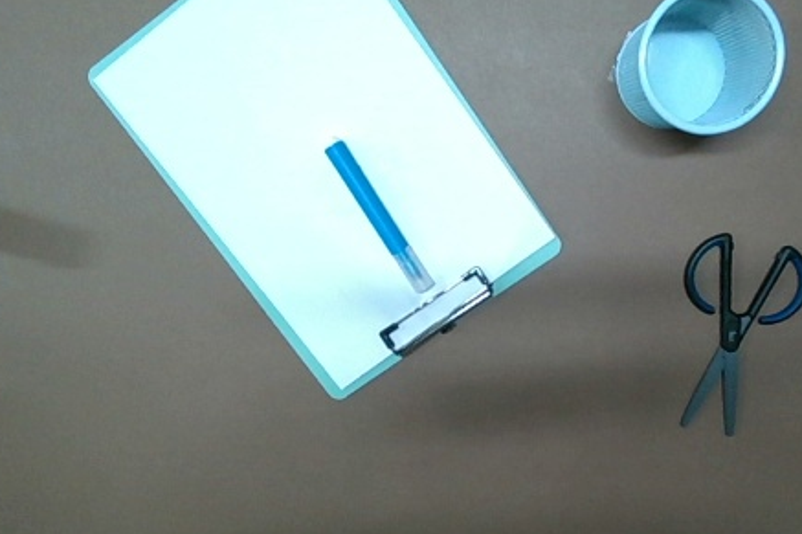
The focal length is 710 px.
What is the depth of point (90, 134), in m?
0.533
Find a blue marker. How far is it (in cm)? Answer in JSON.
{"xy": [340, 156], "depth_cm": 52.0}
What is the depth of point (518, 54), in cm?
52.3
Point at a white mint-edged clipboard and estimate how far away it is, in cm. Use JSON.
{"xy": [290, 55], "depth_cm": 52.1}
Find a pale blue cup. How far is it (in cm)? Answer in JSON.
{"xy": [698, 66], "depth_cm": 51.7}
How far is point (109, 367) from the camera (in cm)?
57.0
